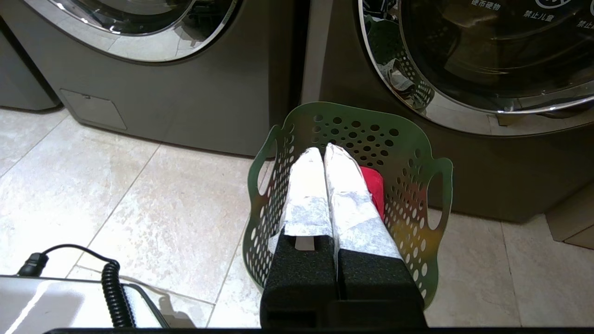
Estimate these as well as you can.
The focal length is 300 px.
how far away is pixel (453, 157) from the camera in this shot
a: 98.6 centimeters b: 46.2 centimeters c: 67.5 centimeters
c: 67.5 centimeters
Give an estimate of the distance between pixel (435, 166) and pixel (129, 23).
a: 45.0 centimeters b: 66.3 centimeters
b: 66.3 centimeters
Give the depth of pixel (435, 166) relative to the camera.
a: 27.5 centimeters b: 51.6 centimeters
b: 51.6 centimeters
Pixel (20, 147) nearer to the lens than pixel (129, 23)?
a: No b: Yes
a: No
